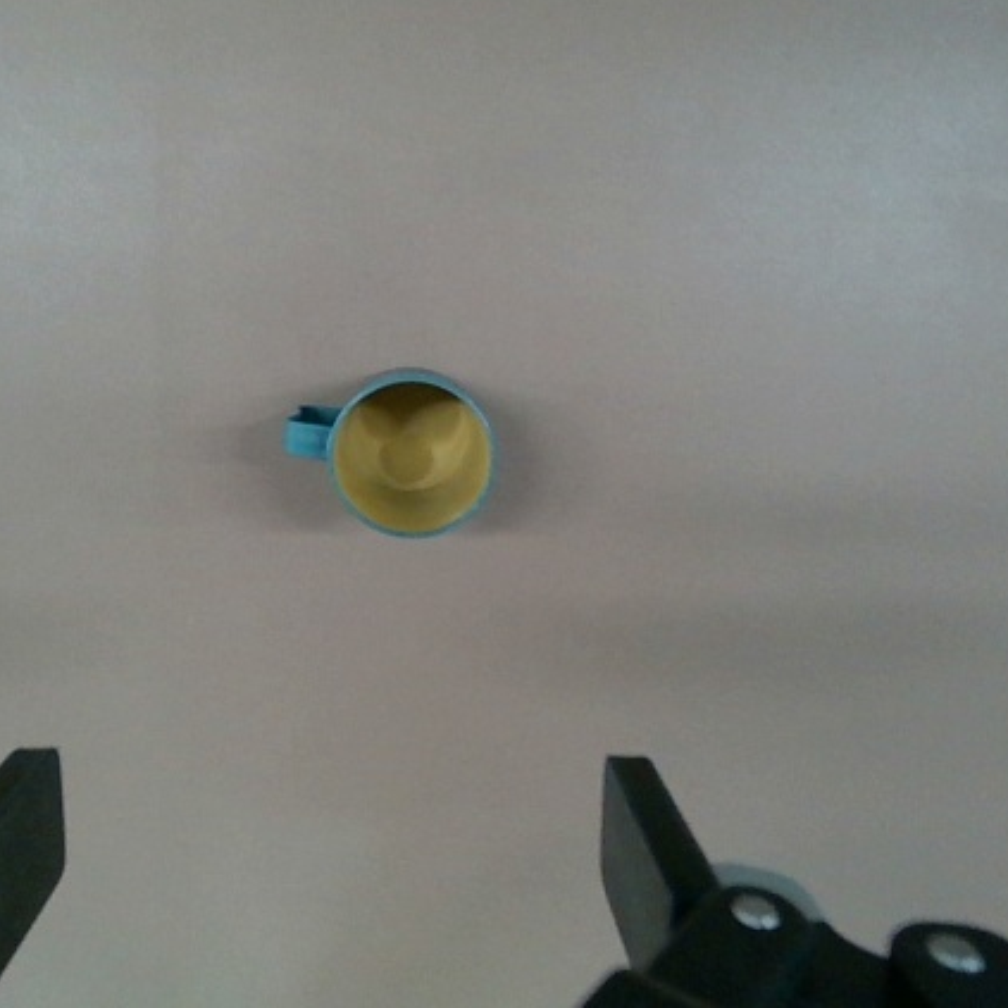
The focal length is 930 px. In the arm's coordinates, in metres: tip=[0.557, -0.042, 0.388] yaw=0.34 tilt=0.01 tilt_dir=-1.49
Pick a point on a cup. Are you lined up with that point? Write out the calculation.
Cup: pixel (408, 453)
Where the gripper would land: (379, 458)
Offset right in the image ≈ 0.017 m
Offset up in the image ≈ 0.003 m
Image right, in the arm's axes = (cos(yaw), sin(yaw)) = (cos(0.34), sin(0.34)) = (0.943, 0.333)
Image up, in the arm's axes = (-sin(yaw), cos(yaw)) = (-0.333, 0.943)
Move = offset right × image right + offset up × image up = 0.017 × (0.943, 0.333) + 0.003 × (-0.333, 0.943) = (0.015, 0.008) m
New position = tip + move = (0.557, -0.042) + (0.015, 0.008) = (0.572, -0.034) m
Length of the move = √(0.015² + 0.008²) = 0.017 m
Lined up (within 0.02 m)? 0.017 < 0.02, so yes
